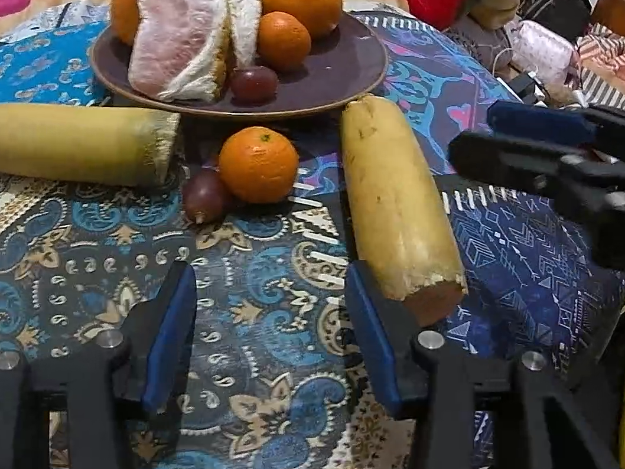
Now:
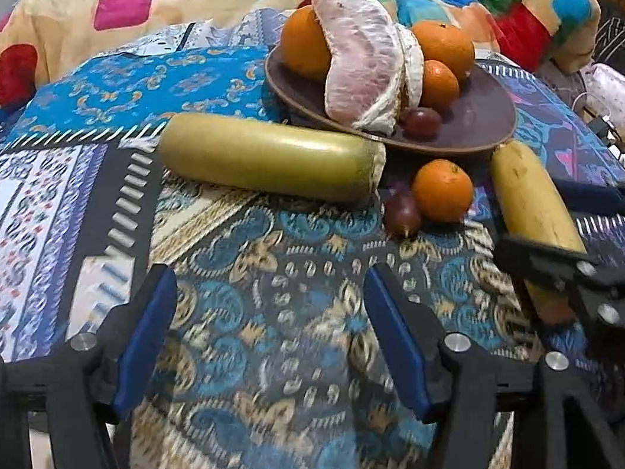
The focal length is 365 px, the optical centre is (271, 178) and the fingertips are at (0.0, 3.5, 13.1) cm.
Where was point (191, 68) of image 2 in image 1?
[35, 52]
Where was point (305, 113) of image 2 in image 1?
[113, 88]
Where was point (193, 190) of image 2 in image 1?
[2, 185]
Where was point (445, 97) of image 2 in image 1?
[288, 52]
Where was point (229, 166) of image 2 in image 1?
[21, 156]
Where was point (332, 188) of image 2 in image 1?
[117, 171]
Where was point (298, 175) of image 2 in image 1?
[81, 160]
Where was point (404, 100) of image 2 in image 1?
[231, 60]
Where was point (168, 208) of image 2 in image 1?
out of view
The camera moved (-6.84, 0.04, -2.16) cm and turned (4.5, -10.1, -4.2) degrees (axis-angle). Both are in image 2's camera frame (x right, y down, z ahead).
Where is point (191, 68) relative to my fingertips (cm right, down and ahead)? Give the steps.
Match in image 1: (35, 52)
Lens distortion: too large to triangulate
Depth by eye ≈ 28.3 cm
Right of the camera ≈ -6.6 cm
Down from the camera ≈ -9.0 cm
Offset = (right, down, depth) − fingertips = (-6.6, -9.0, 28.3) − (0.0, 3.5, 13.1) = (-6.6, -12.5, 15.2) cm
Is that point where the fingertips would close? no
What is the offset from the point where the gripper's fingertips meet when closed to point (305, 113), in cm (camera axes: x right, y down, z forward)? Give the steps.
Match in image 1: (113, 88)
Lens distortion: too large to triangulate
Depth by eye ≈ 20.8 cm
Right of the camera = (x − centre x) × depth ÷ focal length = (305 − 271) × 20.8 ÷ 365 = 1.9 cm
Down from the camera = (y − centre y) × depth ÷ focal length = (113 − 178) × 20.8 ÷ 365 = -3.7 cm
Offset = (right, down, depth) − fingertips = (1.9, -3.7, 20.8) − (0.0, 3.5, 13.1) = (1.9, -7.2, 7.7) cm
Is that point where the fingertips would close? no
